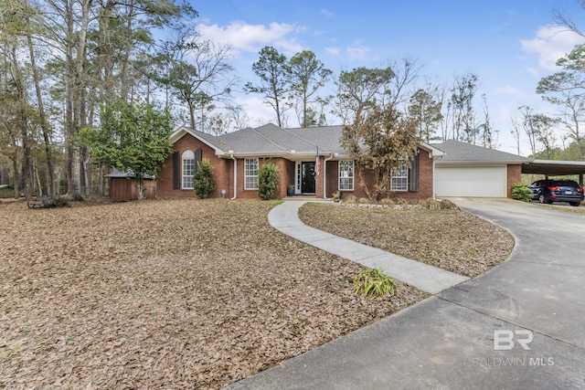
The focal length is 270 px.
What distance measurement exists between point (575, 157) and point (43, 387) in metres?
43.2

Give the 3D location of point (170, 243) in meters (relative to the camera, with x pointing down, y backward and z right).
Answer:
(1.14, -6.26, -2.86)

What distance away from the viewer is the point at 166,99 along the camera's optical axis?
25.4 metres

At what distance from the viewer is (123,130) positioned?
1397 cm

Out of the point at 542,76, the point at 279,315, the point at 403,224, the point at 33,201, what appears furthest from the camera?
the point at 542,76

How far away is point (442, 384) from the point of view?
2021mm

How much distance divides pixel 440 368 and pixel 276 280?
2430mm

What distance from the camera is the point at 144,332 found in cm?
280

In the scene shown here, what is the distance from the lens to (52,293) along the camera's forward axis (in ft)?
12.2

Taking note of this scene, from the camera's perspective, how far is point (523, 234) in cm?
713

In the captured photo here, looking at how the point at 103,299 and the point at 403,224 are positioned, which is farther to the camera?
the point at 403,224

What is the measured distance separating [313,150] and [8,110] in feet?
53.1

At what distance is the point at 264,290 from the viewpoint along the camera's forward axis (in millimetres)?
3787

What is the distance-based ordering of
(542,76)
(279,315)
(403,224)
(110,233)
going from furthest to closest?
1. (542,76)
2. (403,224)
3. (110,233)
4. (279,315)

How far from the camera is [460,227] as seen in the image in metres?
7.84

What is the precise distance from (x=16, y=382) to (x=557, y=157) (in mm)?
46200

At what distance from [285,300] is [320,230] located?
13.8 feet

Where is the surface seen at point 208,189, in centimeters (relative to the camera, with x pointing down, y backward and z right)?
(-31, -1490, -467)

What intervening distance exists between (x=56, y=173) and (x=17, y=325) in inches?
1436

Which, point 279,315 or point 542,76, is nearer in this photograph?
point 279,315

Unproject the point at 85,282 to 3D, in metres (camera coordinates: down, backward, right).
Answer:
(1.34, -4.09, -3.17)

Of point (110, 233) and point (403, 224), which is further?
point (403, 224)

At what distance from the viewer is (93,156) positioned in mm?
13875
